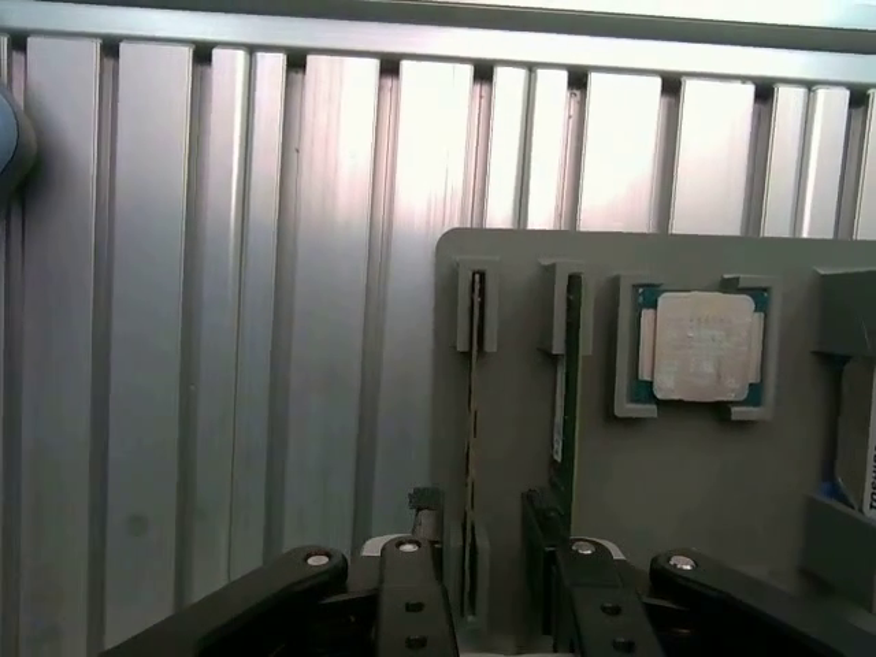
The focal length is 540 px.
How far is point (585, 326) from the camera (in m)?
0.202
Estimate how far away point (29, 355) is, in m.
0.235
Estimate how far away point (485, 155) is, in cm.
23.1
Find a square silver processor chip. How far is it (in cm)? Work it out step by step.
Location: (704, 327)
Edges: (701, 402), (704, 292)
Span in pixels = sqrt((704 - 701)^2 + (402 - 292)^2) = 110 px
True span: about 4.3 cm
Distance = focal length * true span / span in pixels = 540 * 4.3 / 110 = 21.1 cm
